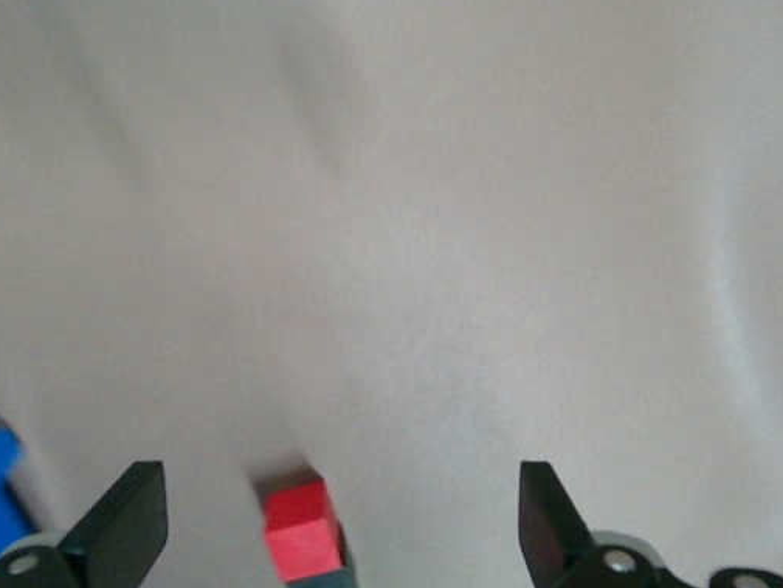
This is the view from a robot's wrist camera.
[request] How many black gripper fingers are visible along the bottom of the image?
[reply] Two gripper fingers.
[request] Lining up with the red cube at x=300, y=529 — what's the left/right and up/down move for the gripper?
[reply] 3.2 cm to the left; 8.3 cm down
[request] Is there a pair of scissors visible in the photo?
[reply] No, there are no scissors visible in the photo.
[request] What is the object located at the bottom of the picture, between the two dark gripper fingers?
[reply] It is a red block resting next to a dark teal or grey piece.
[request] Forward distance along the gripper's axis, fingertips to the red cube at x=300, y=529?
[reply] 14.0 cm
